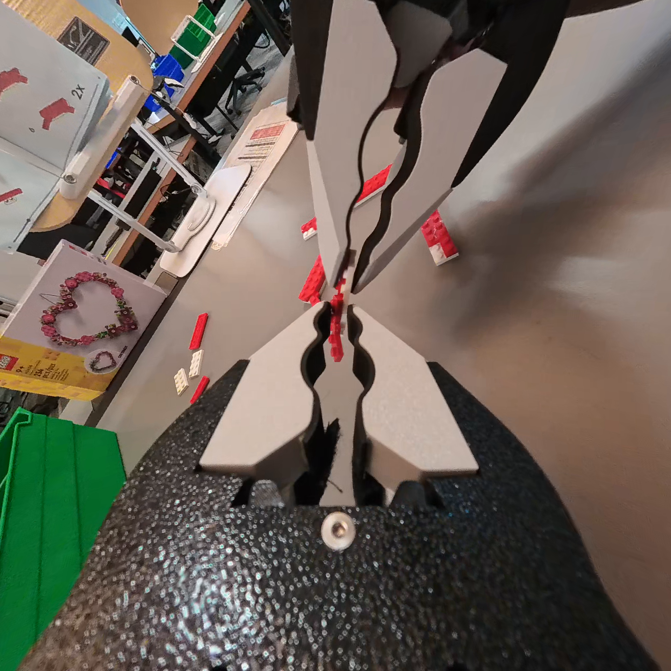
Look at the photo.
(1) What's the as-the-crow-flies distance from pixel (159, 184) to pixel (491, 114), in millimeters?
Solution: 1742 millimeters
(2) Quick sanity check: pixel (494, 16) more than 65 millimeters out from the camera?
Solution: Yes
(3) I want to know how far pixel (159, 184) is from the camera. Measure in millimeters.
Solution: 1410 millimeters
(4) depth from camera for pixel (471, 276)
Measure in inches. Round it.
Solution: 7 inches
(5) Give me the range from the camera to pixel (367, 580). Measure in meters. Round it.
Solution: 0.04 meters
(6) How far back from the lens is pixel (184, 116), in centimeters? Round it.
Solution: 137 centimeters
